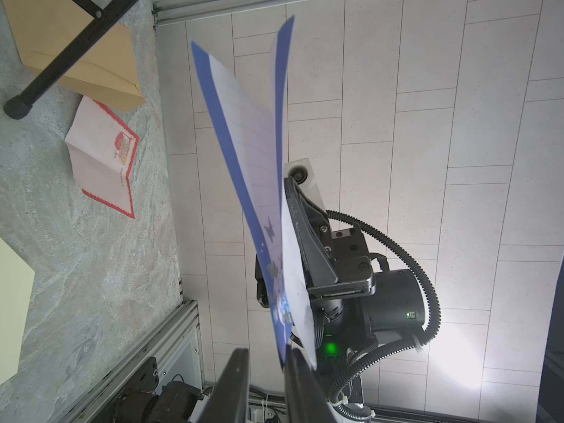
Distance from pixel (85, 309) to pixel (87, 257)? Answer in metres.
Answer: 0.078 m
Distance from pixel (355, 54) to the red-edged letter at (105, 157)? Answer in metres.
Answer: 0.546 m
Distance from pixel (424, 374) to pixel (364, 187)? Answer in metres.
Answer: 0.513 m
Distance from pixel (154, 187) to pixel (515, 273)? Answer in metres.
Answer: 0.860 m
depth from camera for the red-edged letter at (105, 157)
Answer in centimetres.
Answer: 39.2 cm
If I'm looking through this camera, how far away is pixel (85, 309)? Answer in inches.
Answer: 13.8 in
